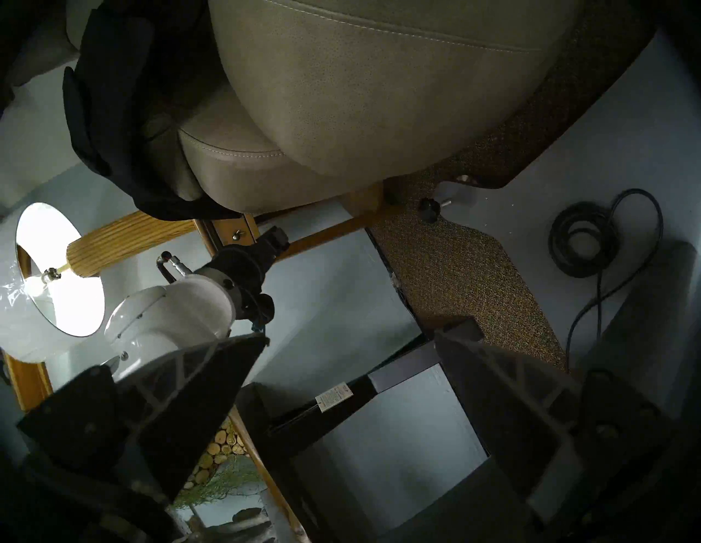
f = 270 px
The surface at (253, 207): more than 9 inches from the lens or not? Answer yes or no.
Yes

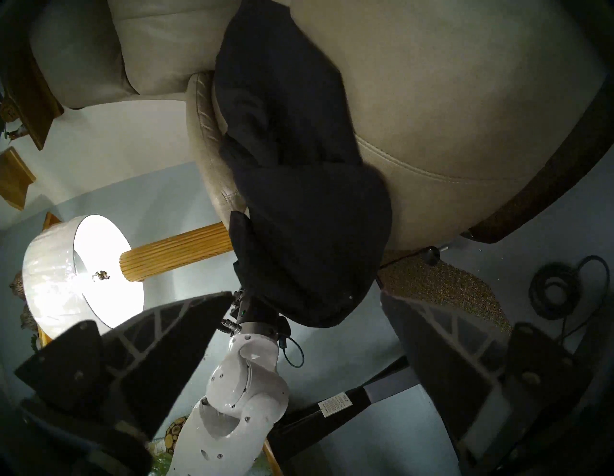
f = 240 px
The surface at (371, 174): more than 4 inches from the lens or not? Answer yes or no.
Yes

